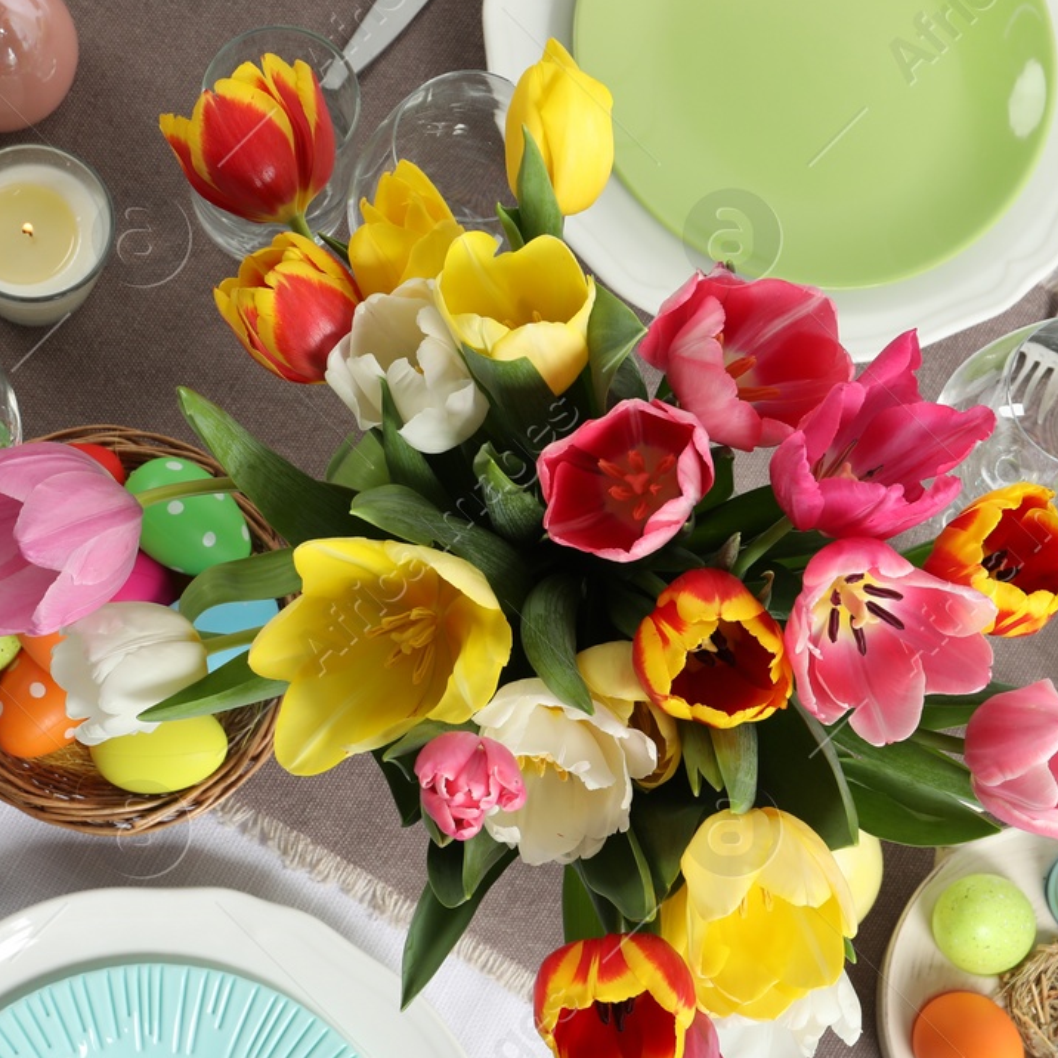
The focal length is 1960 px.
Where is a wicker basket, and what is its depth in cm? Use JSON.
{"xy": [71, 766], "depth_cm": 79.2}
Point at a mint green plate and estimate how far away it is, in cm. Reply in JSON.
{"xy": [819, 56], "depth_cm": 87.0}
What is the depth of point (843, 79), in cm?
86.8
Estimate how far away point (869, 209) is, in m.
0.859
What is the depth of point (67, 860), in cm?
84.5
